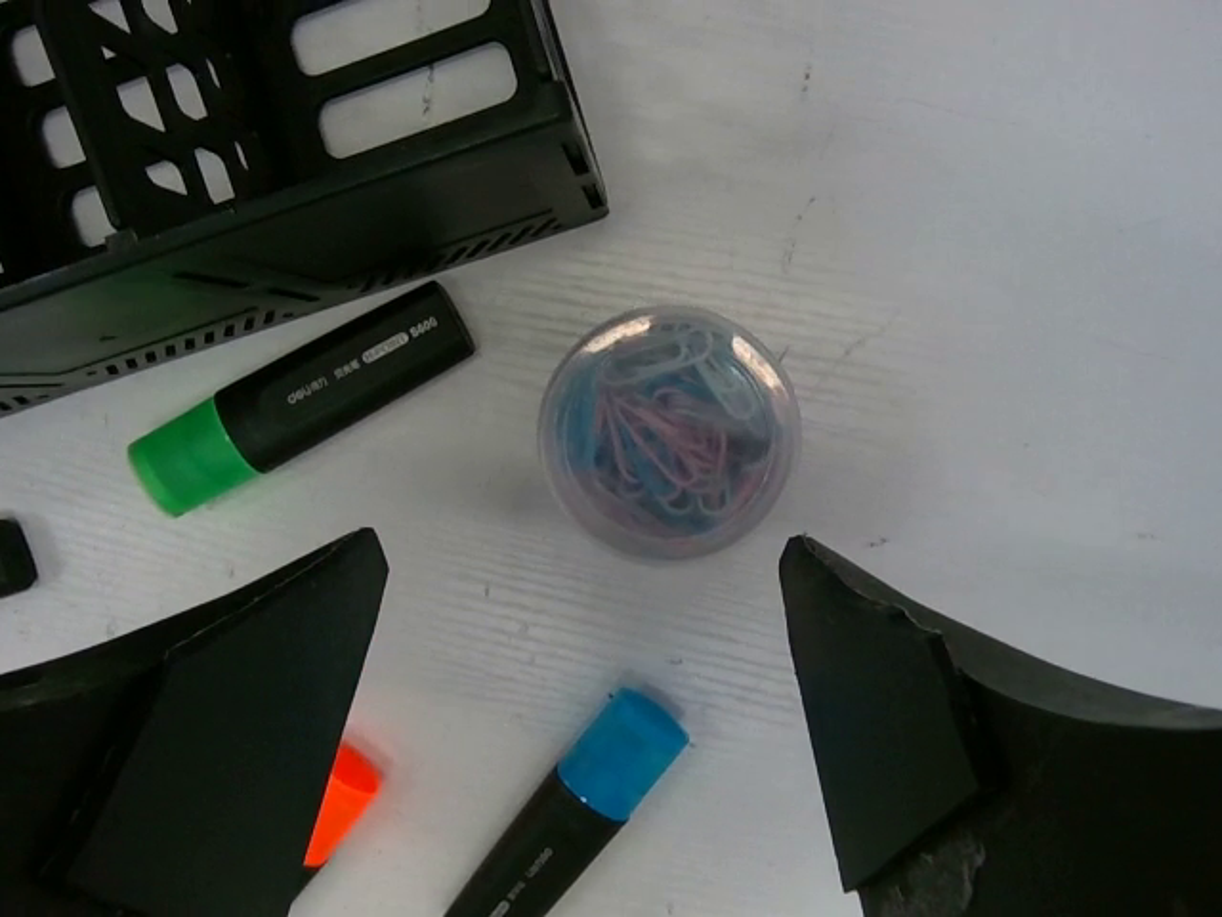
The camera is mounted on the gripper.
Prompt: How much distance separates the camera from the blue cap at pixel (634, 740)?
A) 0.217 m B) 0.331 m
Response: A

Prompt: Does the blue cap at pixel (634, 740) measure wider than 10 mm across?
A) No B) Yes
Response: B

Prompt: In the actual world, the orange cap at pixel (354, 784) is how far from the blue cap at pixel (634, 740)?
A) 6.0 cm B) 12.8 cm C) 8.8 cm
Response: C

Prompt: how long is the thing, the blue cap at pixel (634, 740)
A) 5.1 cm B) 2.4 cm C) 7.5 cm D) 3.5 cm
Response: D

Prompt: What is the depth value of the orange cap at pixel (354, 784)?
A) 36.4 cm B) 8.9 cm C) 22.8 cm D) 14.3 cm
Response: C

